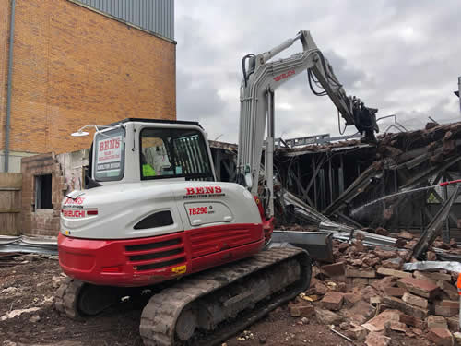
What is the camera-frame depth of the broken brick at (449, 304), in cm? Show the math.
Edges: (439, 303), (459, 305)
Actual size across the view ≈ 26.1 cm
Size in pixels = √((459 − 439)² + (305 − 303)²) = 20 px
Focal length ≈ 350 px
Distance = focal length × actual size ÷ size in pixels = 350 × 26.1 ÷ 20 = 456.8 cm
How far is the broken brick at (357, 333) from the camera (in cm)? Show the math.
Edges: (346, 332), (367, 332)
Actual size across the view ≈ 25.9 cm
Size in pixels = 367 − 346 = 21 px
Distance = focal length × actual size ÷ size in pixels = 350 × 25.9 ÷ 21 = 431.7 cm
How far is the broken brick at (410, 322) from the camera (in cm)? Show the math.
Edges: (399, 317), (423, 325)
Actual size across the view ≈ 32.2 cm
Size in pixels = √((423 − 399)² + (325 − 317)²) = 25 px
Distance = focal length × actual size ÷ size in pixels = 350 × 32.2 ÷ 25 = 450.8 cm
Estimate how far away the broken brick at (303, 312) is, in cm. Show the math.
Edges: (289, 311), (314, 311)
Actual size across the view ≈ 34.1 cm
Size in pixels = 314 − 289 = 25 px
Distance = focal length × actual size ÷ size in pixels = 350 × 34.1 ÷ 25 = 477.4 cm
